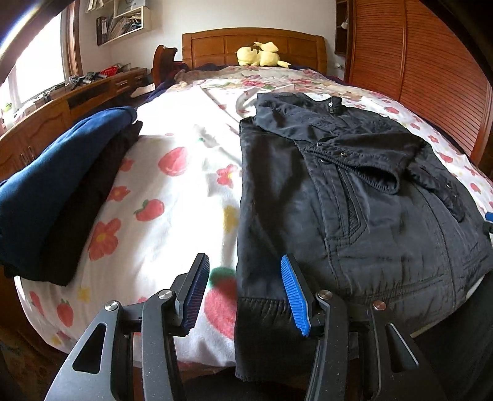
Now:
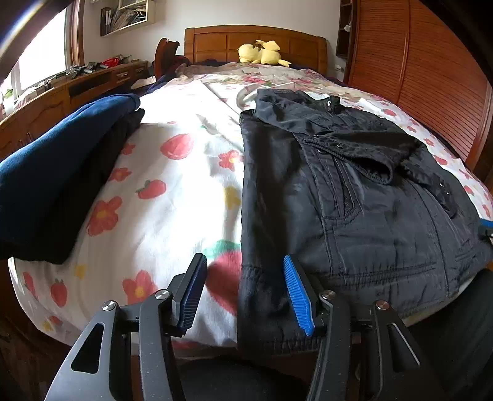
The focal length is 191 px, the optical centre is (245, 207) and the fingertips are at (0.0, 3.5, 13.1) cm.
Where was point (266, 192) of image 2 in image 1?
[263, 213]
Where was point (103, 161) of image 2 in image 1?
[101, 179]
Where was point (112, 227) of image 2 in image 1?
[112, 251]
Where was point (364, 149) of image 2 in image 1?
[368, 156]
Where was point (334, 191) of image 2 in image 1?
[338, 207]
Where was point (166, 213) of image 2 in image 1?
[164, 237]
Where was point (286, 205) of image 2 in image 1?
[286, 226]
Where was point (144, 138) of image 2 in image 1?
[142, 152]
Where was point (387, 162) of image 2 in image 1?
[393, 170]
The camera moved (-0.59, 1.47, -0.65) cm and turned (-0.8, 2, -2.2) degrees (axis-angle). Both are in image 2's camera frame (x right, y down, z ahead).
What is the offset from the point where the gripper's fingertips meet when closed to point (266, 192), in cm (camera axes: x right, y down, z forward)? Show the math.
Same point in image 1: (263, 213)
Lens distortion: small
With the camera's turn undone = (263, 213) rotated by (0.8, -2, 2.2) degrees = (256, 211)
Disparity in y = 211 - 192 = 19 px
Pixels from centre = 211 - 207 = 4 px
Depth = (focal length × move down - pixels from centre × move ahead) / disparity = (191 × 1.47 - 4 × (-0.65)) / 19 = (280.77 - (-2.6)) / 19 = 283.37 / 19 = 14.9 cm
Right of the camera = (x - centre x) × depth / focal length = (266 - 245) × 14.9 / 191 = 1.6 cm
Down from the camera = (y - centre y) × depth / focal length = (192 - 207) × 14.9 / 191 = -1.2 cm
Offset = (right, down, depth) - fingertips = (1.6, -1.2, 14.9) - (0.0, 3.5, 13.1) = (1.6, -4.7, 1.8) cm
Between the fingers? no
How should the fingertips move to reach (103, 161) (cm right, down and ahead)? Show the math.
Same point in image 1: (101, 179)
Lens distortion: too large to triangulate
Depth ≈ 18.6 cm
Right of the camera ≈ -18.1 cm
Down from the camera ≈ -5.9 cm
Offset = (right, down, depth) - fingertips = (-18.1, -5.9, 18.6) - (0.0, 3.5, 13.1) = (-18.1, -9.4, 5.5) cm
Between the fingers? no
